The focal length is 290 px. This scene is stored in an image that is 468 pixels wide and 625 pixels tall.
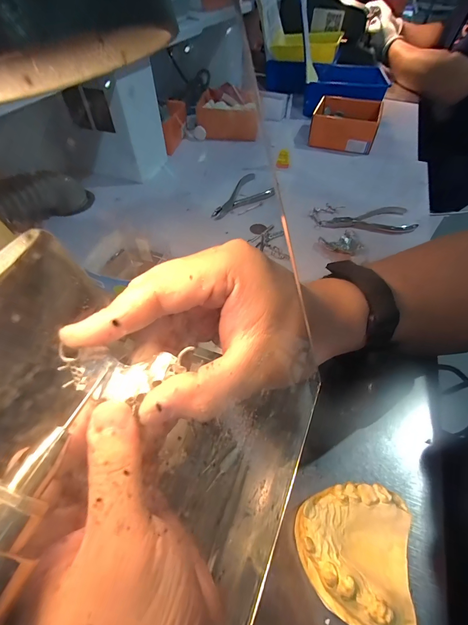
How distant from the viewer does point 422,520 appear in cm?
20.0

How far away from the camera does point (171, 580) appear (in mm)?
108

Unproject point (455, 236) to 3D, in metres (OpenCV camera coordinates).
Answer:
(0.207, -0.071, 0.274)

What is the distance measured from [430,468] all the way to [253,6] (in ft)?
3.183

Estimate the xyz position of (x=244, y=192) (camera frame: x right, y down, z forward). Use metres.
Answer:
(0.016, -0.185, 0.455)

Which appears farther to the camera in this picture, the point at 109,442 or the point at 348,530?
the point at 348,530

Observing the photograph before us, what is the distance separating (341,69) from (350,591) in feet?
3.146

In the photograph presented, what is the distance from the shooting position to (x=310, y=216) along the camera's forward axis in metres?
0.423

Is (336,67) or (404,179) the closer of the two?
(404,179)

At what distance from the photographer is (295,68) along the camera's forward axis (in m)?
0.762

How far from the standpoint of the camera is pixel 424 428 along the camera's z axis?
23.6 centimetres

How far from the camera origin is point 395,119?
0.675 meters

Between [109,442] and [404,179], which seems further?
[404,179]

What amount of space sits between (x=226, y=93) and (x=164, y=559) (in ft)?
2.422

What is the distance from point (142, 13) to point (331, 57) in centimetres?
46.0

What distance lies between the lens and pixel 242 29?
2.040 ft

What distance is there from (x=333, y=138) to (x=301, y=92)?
0.353 m

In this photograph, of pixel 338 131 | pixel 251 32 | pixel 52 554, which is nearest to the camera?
pixel 52 554

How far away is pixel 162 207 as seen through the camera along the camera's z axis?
1.437 feet

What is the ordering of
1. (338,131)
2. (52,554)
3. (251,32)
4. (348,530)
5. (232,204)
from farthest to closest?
(251,32) > (338,131) > (232,204) > (348,530) > (52,554)

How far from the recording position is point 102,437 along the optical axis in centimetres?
12.6

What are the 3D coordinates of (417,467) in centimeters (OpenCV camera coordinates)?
(13.8, 11.6, 22.1)

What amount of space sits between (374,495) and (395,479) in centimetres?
4.7
